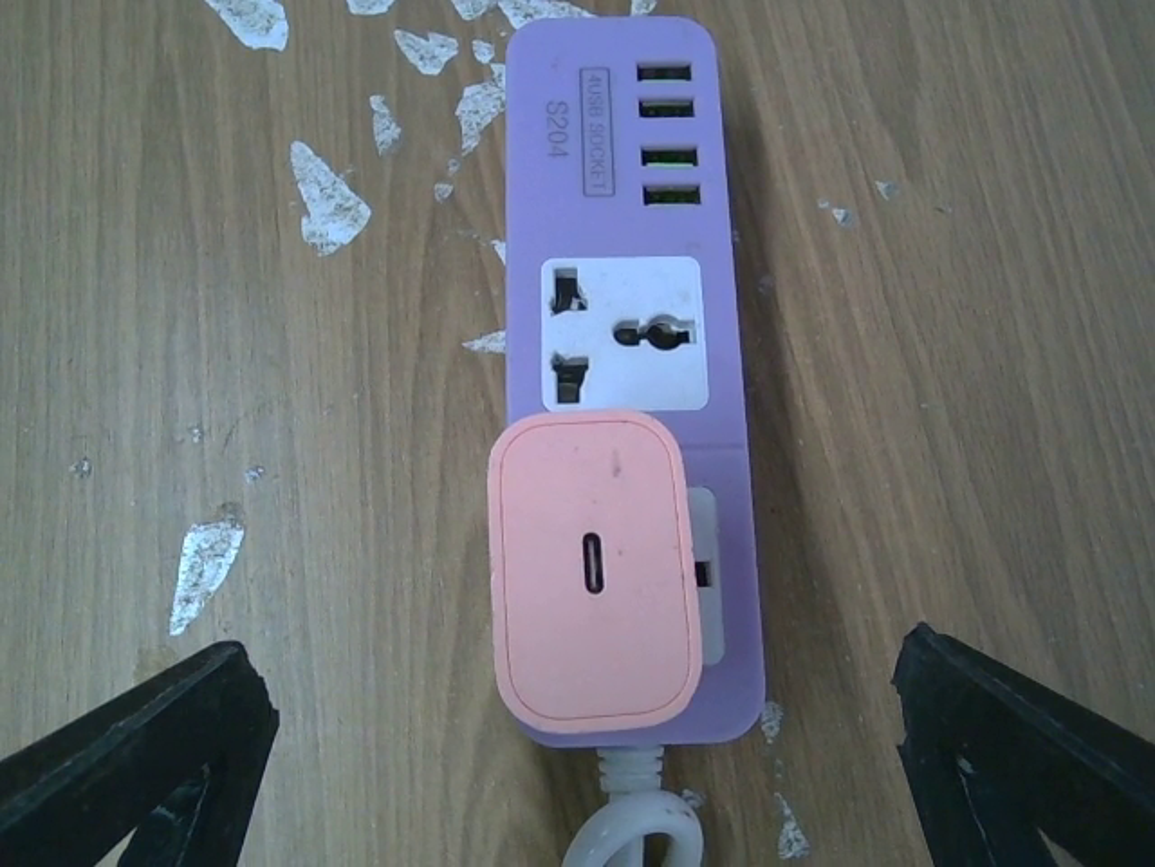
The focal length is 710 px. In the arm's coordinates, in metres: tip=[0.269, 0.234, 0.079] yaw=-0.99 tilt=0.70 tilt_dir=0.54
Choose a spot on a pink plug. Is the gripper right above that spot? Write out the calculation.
Pink plug: at (596, 569)
Where the gripper would land: (583, 679)
Error right in the image ≈ 0.001 m
Error up in the image ≈ 0.015 m
Image right, in the arm's axes = (cos(yaw), sin(yaw)) = (cos(-0.99), sin(-0.99)) = (0.549, -0.836)
Image up, in the arm's axes = (-sin(yaw), cos(yaw)) = (0.836, 0.549)
Move = error right × image right + error up × image up = 0.001 × (0.549, -0.836) + 0.015 × (0.836, 0.549) = (0.013, 0.007) m
Goal = tip + move = (0.269, 0.234) + (0.013, 0.007) = (0.282, 0.241) m
Distance to move = √(0.013² + 0.007²) = 0.015 m
Lined up (within 0.02 m)? 0.015 < 0.02, so yes
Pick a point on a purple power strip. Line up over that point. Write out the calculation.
Purple power strip: at (623, 199)
Where the gripper would land: (583, 679)
Error right in the image ≈ 0.010 m
Error up in the image ≈ 0.095 m
Image right, in the arm's axes = (cos(yaw), sin(yaw)) = (cos(-0.99), sin(-0.99)) = (0.549, -0.836)
Image up, in the arm's axes = (-sin(yaw), cos(yaw)) = (0.836, 0.549)
Move = error right × image right + error up × image up = 0.010 × (0.549, -0.836) + 0.095 × (0.836, 0.549) = (0.085, 0.044) m
Goal = tip + move = (0.269, 0.234) + (0.085, 0.044) = (0.354, 0.278) m
Distance to move = √(0.085² + 0.044²) = 0.096 m
Lined up before moving (within 0.02 m)? 0.096 ≥ 0.02, so no
